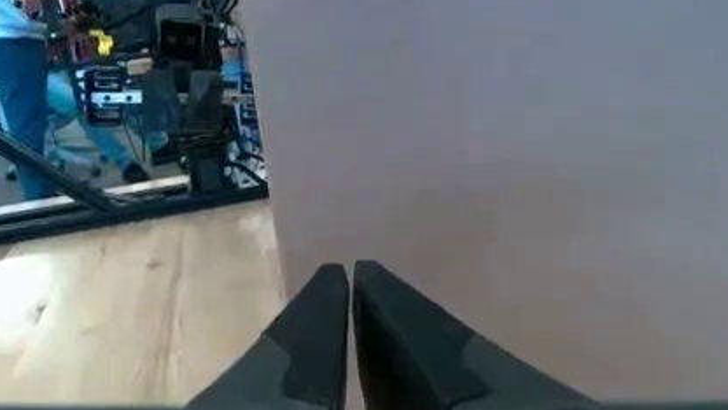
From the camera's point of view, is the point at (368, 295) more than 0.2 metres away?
no

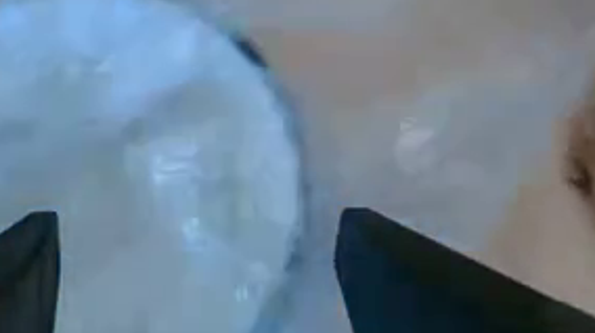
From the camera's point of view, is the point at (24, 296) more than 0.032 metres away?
yes

